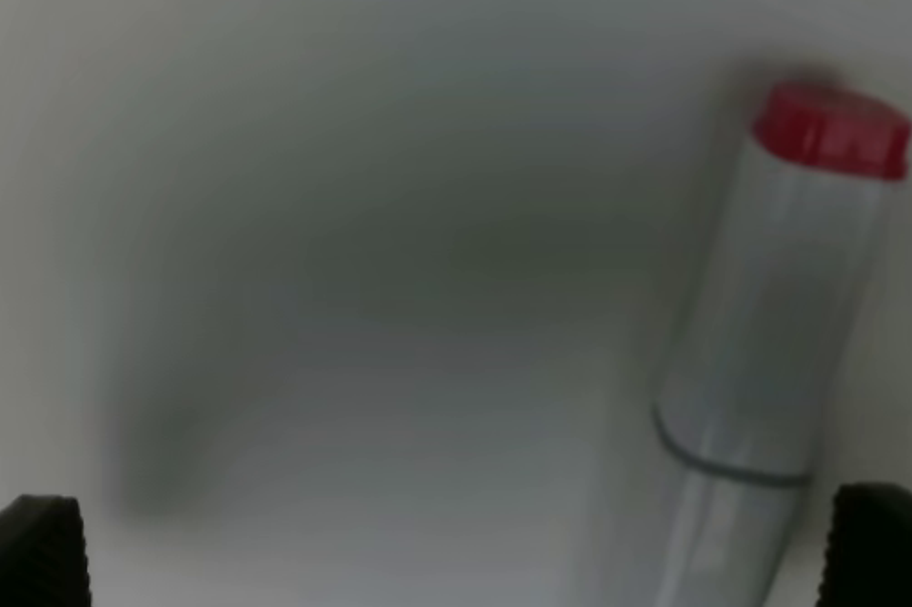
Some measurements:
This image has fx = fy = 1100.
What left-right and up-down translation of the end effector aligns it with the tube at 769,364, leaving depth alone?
right: 29 mm / up: 26 mm

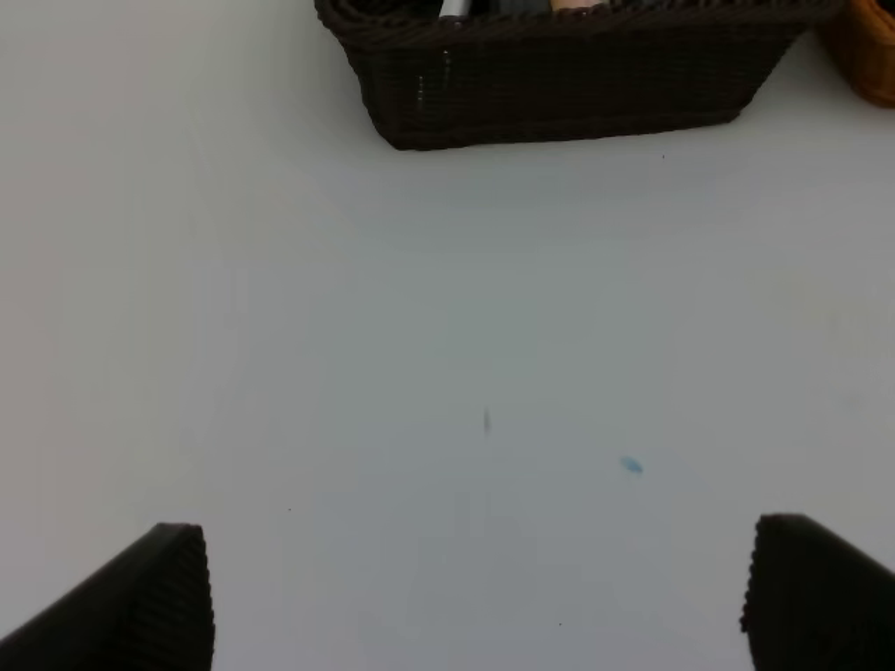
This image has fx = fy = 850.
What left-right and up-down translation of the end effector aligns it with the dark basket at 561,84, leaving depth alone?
right: 61 mm / up: 19 mm

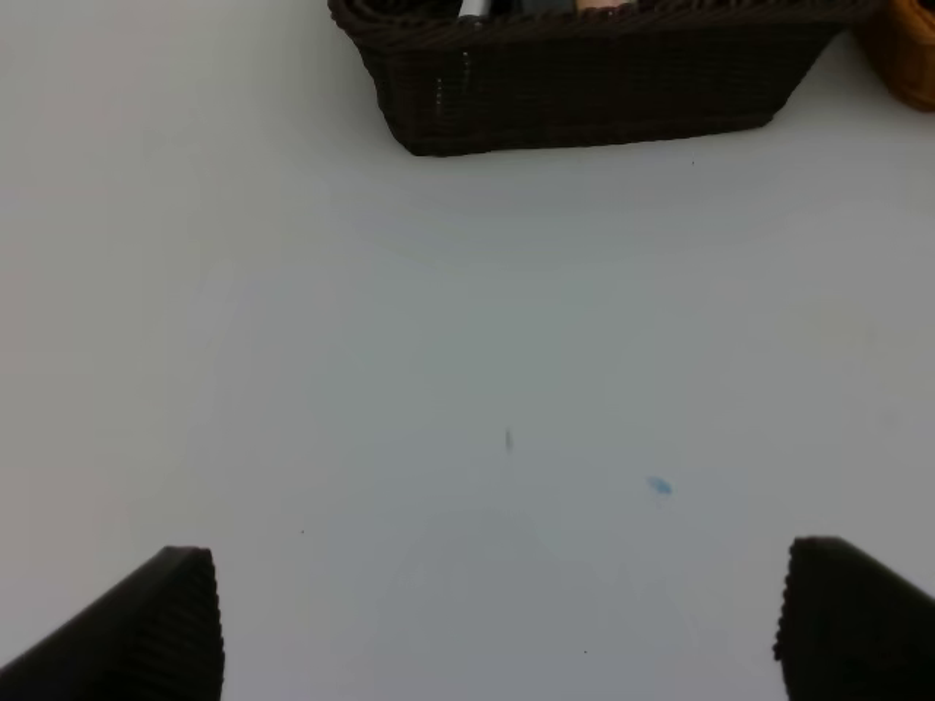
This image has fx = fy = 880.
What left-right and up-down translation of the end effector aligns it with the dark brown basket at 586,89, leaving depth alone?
right: 61 mm / up: 18 mm

